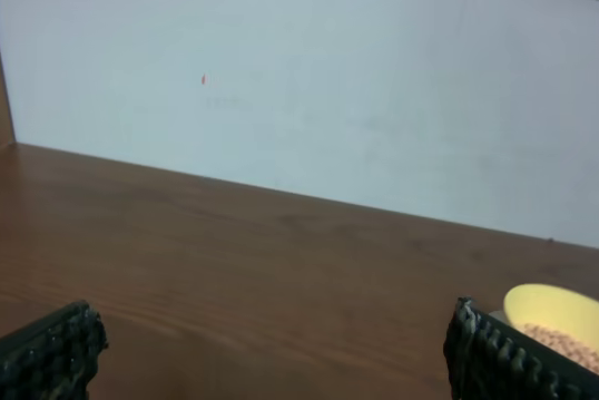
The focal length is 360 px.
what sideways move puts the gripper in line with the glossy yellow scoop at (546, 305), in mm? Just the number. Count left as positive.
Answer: -247
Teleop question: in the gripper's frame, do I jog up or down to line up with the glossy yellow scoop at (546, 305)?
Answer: down
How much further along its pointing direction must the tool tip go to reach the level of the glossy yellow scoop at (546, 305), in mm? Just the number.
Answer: 183
